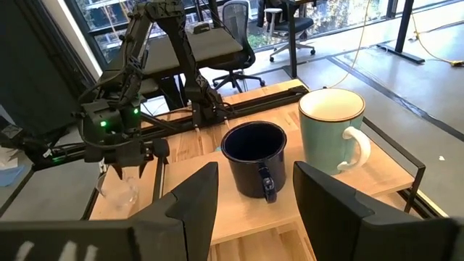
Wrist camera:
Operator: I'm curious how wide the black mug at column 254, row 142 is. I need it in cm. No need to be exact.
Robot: 9 cm
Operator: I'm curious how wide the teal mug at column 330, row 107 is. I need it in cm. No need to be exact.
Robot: 8 cm
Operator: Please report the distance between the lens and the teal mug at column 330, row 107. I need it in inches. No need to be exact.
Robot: 14 in
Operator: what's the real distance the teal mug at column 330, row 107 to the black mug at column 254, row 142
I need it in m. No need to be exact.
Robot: 0.14 m
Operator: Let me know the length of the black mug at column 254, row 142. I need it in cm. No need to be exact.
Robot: 12 cm
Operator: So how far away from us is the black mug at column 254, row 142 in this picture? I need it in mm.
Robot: 415 mm
